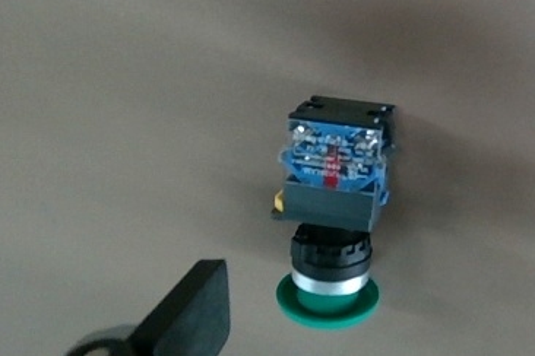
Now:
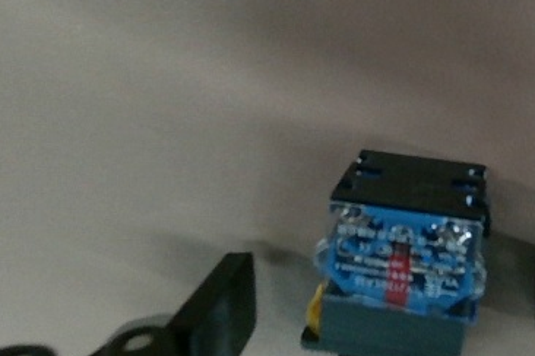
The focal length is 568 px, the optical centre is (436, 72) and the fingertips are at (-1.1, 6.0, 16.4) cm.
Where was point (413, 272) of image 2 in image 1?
[340, 163]
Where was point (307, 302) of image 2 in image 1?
[276, 193]
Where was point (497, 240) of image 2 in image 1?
[404, 155]
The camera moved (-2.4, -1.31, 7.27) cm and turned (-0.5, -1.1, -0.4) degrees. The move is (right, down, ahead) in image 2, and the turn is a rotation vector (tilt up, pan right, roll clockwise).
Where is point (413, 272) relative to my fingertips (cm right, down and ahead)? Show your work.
Same point in image 1: (340, 163)
Lens distortion: small
Corrected for the turn = (340, 163) rotated by (0.5, 1.1, 0.4) degrees = (351, 157)
Disparity in y = 157 - 272 = -115 px
Pixels from centre = 157 - 72 = 85 px
Depth = (focal length * move down - pixels from centre * move ahead) / disparity = (568 * (-1.31) - 85 * 7.27) / (-115) = (-744.08 - 617.95) / (-115) = -1362.03 / (-115) = 11.8 cm
Right of the camera = (x - centre x) * depth / focal length = (413 - 436) * 11.8 / 568 = -0.5 cm
Down from the camera = (y - centre y) * depth / focal length = (272 - 72) * 11.8 / 568 = 4.2 cm
From the fingertips = (right, down, depth) - fingertips = (-0.5, 4.2, 11.8) - (-1.1, 6.0, 16.4) = (0.6, -1.8, -4.6) cm
If I closed now, would that point be between the fingertips? no
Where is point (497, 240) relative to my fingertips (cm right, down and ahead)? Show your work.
Same point in image 1: (404, 155)
Lens distortion: small
Corrected for the turn = (404, 155) rotated by (0.5, 1.1, 0.4) degrees = (414, 150)
Disparity in y = 150 - 240 = -90 px
Pixels from centre = 150 - 72 = 78 px
Depth = (focal length * move down - pixels from centre * move ahead) / disparity = (568 * (-1.31) - 78 * 7.27) / (-90) = (-744.08 - 567.06) / (-90) = -1311.14 / (-90) = 14.6 cm
Right of the camera = (x - centre x) * depth / focal length = (497 - 436) * 14.6 / 568 = 1.6 cm
Down from the camera = (y - centre y) * depth / focal length = (240 - 72) * 14.6 / 568 = 4.3 cm
From the fingertips = (right, down, depth) - fingertips = (1.6, 4.3, 14.6) - (-1.1, 6.0, 16.4) = (2.7, -1.7, -1.8) cm
If I closed now, would that point be between the fingertips? maybe
